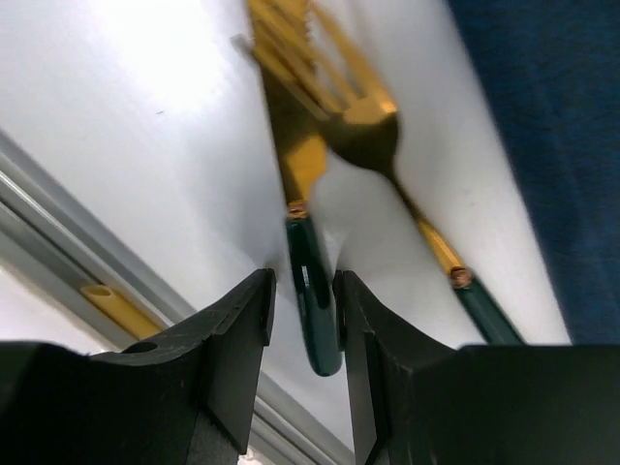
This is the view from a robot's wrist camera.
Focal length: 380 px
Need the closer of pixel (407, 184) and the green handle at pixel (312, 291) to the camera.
pixel (407, 184)
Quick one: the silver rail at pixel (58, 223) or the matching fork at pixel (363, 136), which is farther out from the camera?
silver rail
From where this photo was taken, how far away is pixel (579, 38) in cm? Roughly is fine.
9
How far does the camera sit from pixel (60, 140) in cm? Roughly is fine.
13
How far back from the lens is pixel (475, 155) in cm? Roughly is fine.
12
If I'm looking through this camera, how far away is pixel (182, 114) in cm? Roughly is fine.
12
